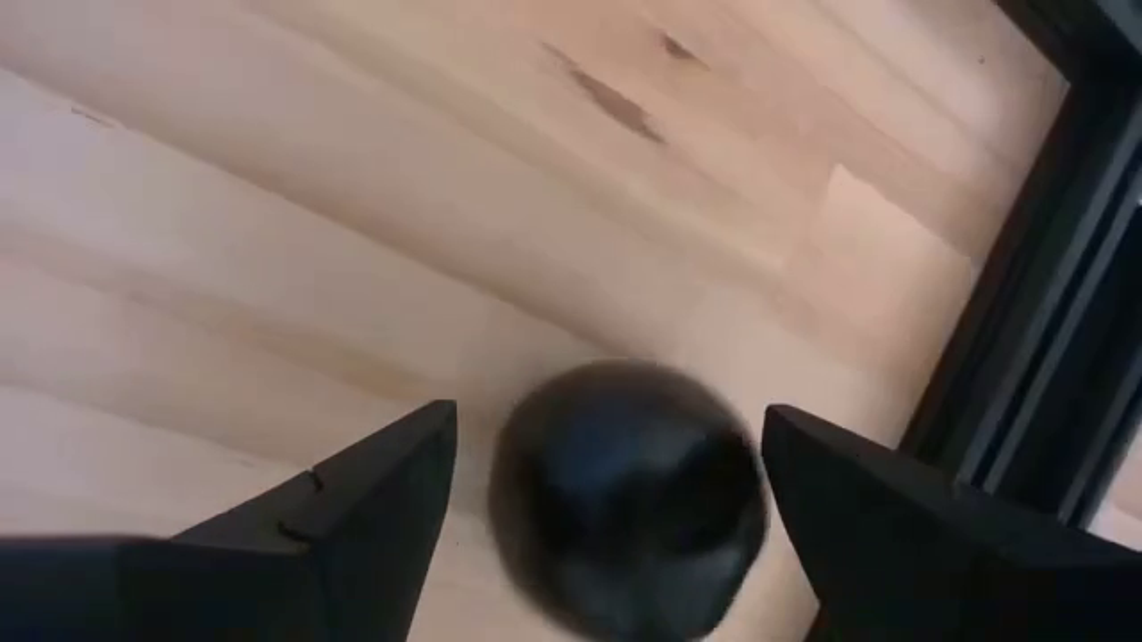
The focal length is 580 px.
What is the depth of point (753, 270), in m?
0.156
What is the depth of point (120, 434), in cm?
11.2
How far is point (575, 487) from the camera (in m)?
0.107
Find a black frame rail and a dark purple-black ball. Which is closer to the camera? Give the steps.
Black frame rail: pixel (1053, 305), depth: about 18.3 cm
Dark purple-black ball: pixel (623, 500), depth: about 10.4 cm
Comparison: 10.4 < 18.3
Answer: dark purple-black ball
